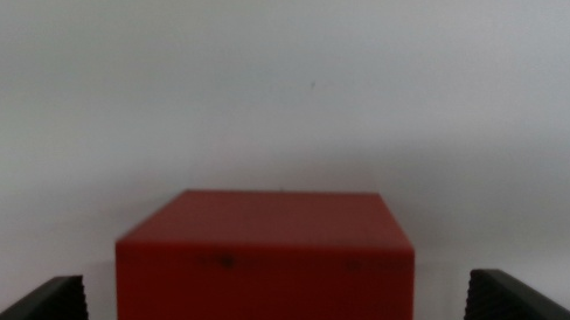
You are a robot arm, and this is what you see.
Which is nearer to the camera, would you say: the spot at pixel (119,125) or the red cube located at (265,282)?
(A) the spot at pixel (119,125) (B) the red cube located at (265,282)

(B)

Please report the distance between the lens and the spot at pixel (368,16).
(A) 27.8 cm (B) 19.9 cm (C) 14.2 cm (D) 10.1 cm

(C)

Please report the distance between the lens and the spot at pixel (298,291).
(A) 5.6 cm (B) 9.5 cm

(B)

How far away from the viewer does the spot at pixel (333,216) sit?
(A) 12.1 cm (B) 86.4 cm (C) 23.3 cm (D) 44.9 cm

(A)

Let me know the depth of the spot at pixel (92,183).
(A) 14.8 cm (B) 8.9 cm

(A)

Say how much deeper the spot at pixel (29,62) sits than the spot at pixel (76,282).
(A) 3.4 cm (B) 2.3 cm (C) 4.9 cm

(A)

